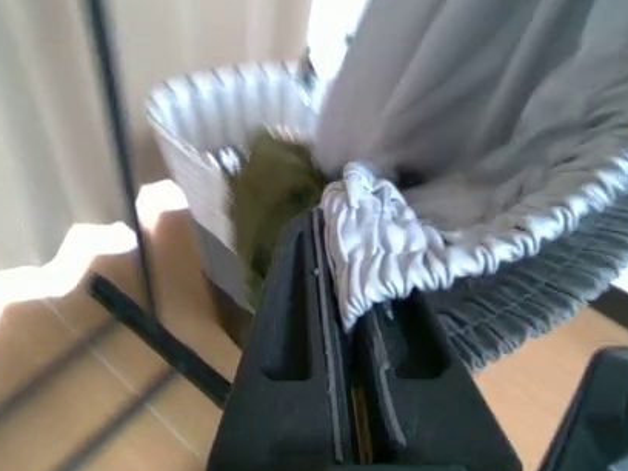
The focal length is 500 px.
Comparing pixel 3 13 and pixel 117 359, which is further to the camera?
pixel 117 359

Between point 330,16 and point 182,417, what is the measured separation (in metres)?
0.905

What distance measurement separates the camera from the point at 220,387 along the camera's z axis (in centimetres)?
88.5

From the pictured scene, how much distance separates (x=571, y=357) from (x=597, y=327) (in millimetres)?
129

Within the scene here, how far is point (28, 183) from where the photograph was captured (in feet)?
2.780

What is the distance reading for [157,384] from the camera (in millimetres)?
881

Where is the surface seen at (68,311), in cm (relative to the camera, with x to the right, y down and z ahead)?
(-46.6, 14.3, 94.6)

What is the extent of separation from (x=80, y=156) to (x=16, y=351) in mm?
367

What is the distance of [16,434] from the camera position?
0.795m

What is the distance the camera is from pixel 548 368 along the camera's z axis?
3.578ft

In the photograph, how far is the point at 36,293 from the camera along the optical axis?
0.956 meters

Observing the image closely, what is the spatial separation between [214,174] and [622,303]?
40.17 inches

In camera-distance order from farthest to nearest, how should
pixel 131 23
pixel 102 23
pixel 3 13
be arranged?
pixel 131 23 → pixel 3 13 → pixel 102 23

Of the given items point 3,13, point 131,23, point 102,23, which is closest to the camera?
point 102,23

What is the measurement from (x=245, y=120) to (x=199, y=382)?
0.455m

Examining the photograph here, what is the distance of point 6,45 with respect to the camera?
0.704 m

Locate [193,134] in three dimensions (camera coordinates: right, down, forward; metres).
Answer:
(-0.190, -0.158, 0.792)

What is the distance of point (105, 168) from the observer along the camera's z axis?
969 mm

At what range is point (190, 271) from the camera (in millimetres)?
1041

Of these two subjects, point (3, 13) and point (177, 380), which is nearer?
point (3, 13)

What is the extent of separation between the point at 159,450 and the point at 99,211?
1.583 feet

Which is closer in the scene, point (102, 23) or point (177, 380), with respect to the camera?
point (102, 23)

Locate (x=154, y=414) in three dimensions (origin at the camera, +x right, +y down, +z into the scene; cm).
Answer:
(-27.0, 30.1, 84.6)
